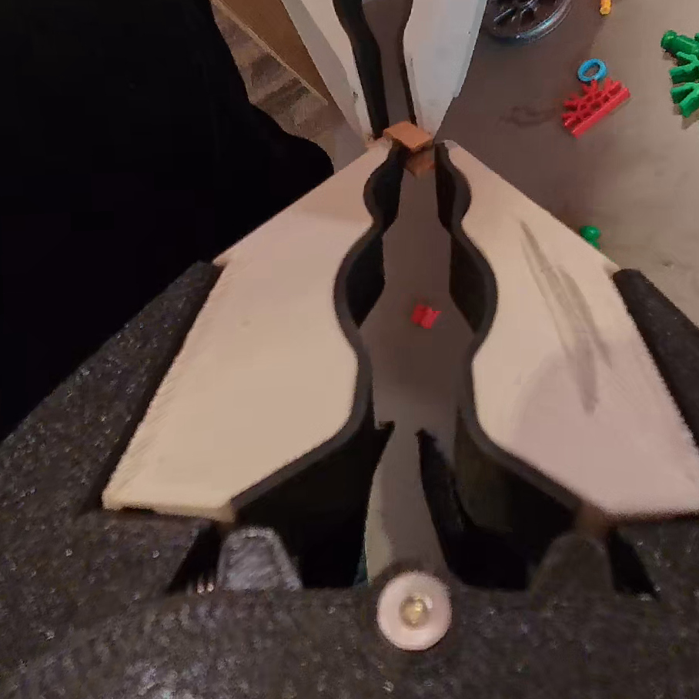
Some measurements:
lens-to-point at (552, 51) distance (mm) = 206
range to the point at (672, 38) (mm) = 170
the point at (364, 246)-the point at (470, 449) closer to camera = point at (470, 449)
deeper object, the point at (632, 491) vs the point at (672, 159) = point at (672, 159)
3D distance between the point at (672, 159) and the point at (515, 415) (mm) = 137
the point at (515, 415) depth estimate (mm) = 74
